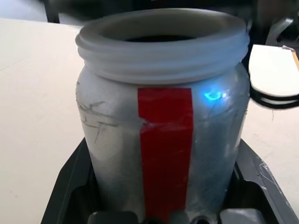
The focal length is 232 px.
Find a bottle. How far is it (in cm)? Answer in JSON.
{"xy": [164, 148], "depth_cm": 6.9}
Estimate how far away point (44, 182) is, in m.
0.216
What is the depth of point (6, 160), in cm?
23.6
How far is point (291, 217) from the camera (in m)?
0.069
